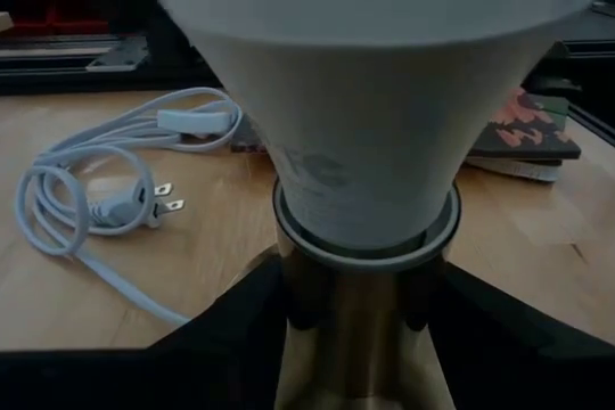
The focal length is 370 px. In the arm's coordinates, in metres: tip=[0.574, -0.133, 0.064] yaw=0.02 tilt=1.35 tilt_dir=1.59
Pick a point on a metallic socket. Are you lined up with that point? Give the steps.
Metallic socket: pixel (366, 302)
Spot straight below the gripper: (348, 369)
Offset right in the image ≈ -0.001 m
Offset up in the image ≈ -0.028 m, after correcting for the viewing angle (in raw pixels, the point is above the landing spot)
Image right, in the arm's axes = (cos(yaw), sin(yaw)) = (cos(0.02), sin(0.02)) = (1.000, 0.020)
Image up, in the arm's axes = (-sin(yaw), cos(yaw)) = (-0.020, 1.000)
Move = offset right × image right + offset up × image up = -0.001 × (1.000, 0.020) + (-0.028) × (-0.020, 1.000) = (0.000, -0.028) m
Target = tip + move = (0.574, -0.133) + (0.000, -0.028) = (0.574, -0.161) m
Distance to move = √(0.000² + (-0.028)²) = 0.028 m
Lined up (within 0.02 m)? 0.028 ≥ 0.02, so no
